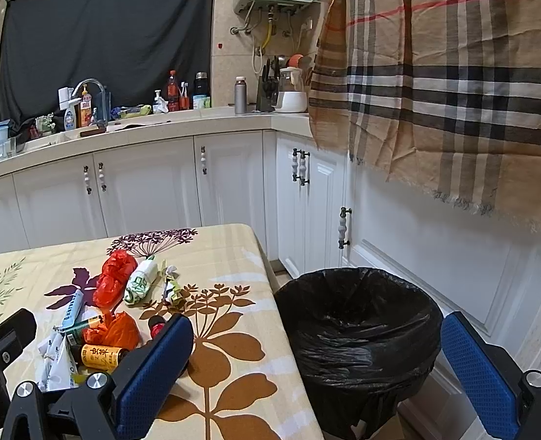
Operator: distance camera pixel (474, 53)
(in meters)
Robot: Pixel (474, 53) sits about 0.290 m away.
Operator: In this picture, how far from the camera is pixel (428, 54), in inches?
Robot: Close to 14.4 in.
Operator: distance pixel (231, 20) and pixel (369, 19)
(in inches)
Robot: Just about 52.9 in.
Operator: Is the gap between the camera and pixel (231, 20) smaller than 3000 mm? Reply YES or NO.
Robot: YES
